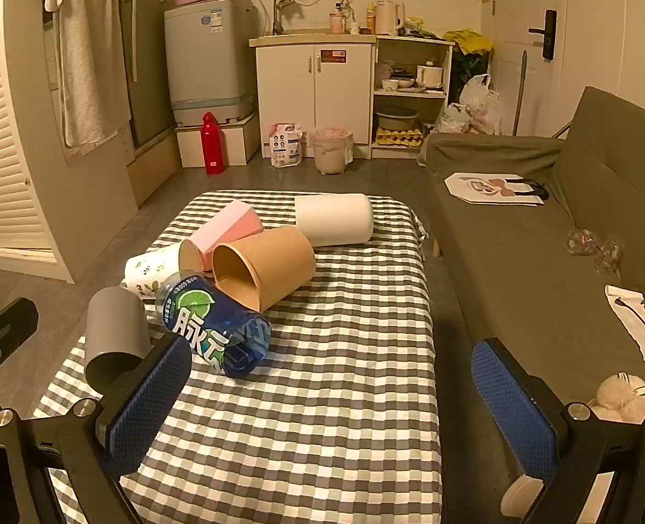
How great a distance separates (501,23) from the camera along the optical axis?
147.3 centimetres

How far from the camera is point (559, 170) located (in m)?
0.979

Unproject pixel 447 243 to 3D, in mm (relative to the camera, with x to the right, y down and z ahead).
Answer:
(364, -52, 940)

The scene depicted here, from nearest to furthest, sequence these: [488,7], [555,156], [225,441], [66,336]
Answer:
1. [225,441]
2. [66,336]
3. [555,156]
4. [488,7]

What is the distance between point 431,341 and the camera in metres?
0.334

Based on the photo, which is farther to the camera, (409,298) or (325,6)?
(325,6)

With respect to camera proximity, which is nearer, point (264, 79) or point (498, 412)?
point (498, 412)

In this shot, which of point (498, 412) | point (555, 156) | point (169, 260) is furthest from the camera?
point (555, 156)

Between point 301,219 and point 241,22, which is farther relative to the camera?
point 241,22

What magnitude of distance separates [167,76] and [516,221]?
2.032 metres

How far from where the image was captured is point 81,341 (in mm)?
320

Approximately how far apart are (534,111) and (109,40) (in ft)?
6.748

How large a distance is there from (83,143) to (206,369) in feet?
4.308

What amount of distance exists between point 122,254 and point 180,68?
118.3 cm

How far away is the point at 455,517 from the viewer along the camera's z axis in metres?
0.527

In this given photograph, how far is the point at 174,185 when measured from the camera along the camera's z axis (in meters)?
1.869

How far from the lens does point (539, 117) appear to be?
128.6 centimetres

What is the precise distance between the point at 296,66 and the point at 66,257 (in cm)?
159.6

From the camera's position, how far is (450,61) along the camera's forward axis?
1703 millimetres

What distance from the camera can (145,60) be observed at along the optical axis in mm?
1477

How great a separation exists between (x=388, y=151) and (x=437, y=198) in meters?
1.128

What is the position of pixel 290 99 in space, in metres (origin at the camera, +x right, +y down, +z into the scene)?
(-0.203, -0.983, 1.883)

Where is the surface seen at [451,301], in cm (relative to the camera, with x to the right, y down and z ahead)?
(42.6, 13.4, 105.8)
